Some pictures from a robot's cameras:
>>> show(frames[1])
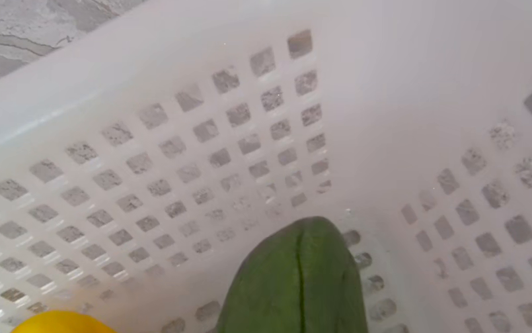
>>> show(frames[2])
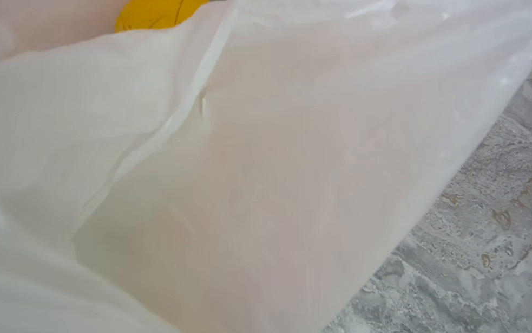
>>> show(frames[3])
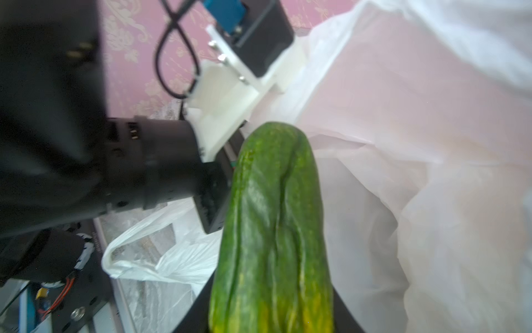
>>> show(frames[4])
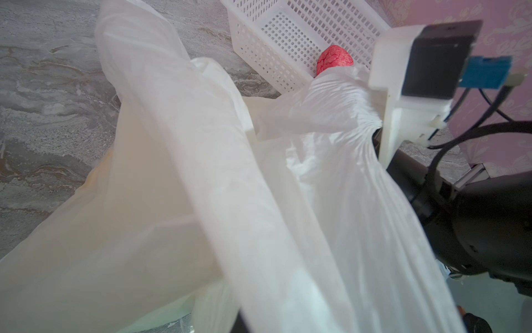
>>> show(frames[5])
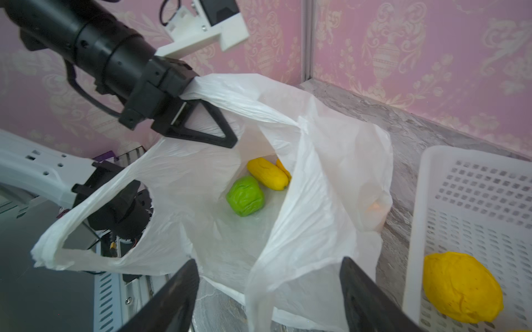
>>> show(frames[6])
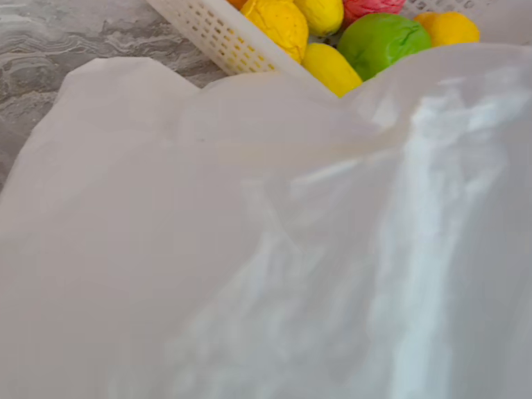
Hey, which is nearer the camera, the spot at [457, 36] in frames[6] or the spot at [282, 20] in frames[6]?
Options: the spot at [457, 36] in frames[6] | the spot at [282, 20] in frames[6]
the spot at [282, 20] in frames[6]
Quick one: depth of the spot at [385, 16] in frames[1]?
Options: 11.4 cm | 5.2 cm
11.4 cm
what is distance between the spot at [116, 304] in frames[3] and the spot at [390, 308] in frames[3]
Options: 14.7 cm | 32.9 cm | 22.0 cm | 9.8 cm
32.9 cm
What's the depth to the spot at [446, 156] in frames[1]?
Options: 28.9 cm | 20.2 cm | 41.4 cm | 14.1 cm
14.1 cm
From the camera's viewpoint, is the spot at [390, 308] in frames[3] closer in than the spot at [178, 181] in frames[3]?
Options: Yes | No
No
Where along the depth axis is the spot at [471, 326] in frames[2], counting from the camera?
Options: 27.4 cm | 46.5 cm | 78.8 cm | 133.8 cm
27.4 cm
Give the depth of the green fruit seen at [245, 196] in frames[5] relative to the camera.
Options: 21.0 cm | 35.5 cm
35.5 cm
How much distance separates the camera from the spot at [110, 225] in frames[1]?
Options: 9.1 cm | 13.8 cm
13.8 cm
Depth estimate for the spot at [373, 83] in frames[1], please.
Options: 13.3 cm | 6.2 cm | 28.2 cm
13.3 cm
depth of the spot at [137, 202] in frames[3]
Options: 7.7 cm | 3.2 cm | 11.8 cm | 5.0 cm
11.8 cm
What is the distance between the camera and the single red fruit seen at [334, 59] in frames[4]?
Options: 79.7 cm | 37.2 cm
37.2 cm
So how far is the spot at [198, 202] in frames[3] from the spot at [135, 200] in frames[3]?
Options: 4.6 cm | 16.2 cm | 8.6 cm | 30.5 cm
4.6 cm
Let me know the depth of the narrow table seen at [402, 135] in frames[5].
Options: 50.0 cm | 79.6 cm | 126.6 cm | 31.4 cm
50.0 cm
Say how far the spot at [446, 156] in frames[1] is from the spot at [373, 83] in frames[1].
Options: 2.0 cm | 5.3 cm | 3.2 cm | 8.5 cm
3.2 cm
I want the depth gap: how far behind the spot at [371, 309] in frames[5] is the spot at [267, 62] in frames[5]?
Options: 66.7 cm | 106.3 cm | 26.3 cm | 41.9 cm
66.7 cm
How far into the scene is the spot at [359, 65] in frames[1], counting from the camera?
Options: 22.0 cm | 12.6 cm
12.6 cm
